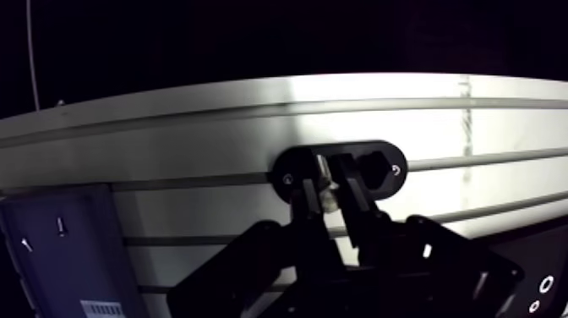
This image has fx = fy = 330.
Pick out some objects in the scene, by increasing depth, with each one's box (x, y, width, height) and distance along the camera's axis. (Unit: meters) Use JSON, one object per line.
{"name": "black oval plate", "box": [268, 140, 140, 63], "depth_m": 0.236}
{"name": "small metal screw", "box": [57, 217, 10, 20], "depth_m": 0.245}
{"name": "black plastic panel", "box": [0, 185, 147, 133], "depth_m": 0.254}

